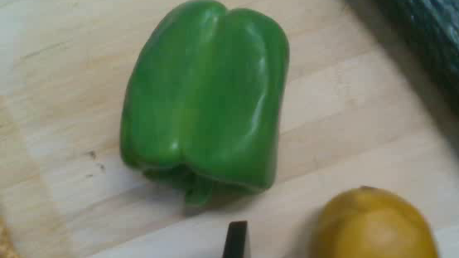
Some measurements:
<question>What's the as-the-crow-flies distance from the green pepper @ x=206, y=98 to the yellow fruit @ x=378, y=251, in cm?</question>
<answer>8.7 cm</answer>
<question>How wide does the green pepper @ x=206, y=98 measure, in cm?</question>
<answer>6.2 cm</answer>
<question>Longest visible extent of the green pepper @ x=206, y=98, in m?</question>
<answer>0.090 m</answer>
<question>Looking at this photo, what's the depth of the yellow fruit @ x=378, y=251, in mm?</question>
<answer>185 mm</answer>
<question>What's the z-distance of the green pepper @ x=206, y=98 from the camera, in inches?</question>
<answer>7.7 in</answer>
